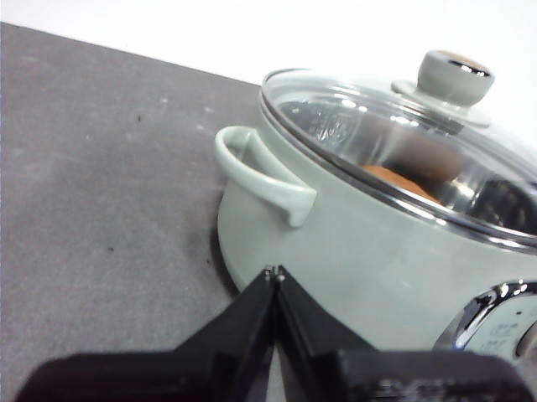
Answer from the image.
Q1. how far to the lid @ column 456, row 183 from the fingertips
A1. Roughly 10.4 in.

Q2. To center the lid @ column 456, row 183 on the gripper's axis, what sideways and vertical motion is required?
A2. Right by 6.3 in / down by 1.3 in.

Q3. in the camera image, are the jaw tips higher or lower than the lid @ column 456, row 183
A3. Lower.

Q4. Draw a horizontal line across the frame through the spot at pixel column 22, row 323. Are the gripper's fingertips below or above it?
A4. Above.

